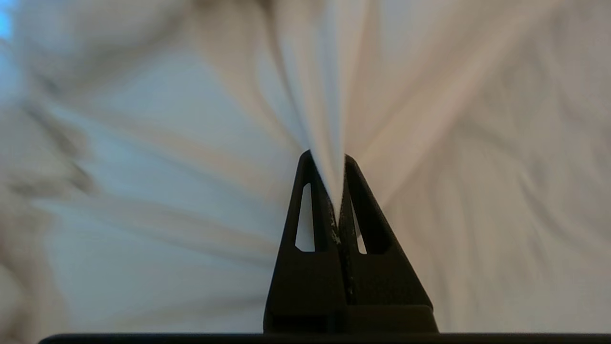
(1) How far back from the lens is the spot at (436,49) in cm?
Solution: 23.2 centimetres
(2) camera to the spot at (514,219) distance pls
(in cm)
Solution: 25.5 centimetres
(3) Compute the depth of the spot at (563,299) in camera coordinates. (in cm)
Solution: 24.8 centimetres
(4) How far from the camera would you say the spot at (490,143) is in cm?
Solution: 25.8 centimetres
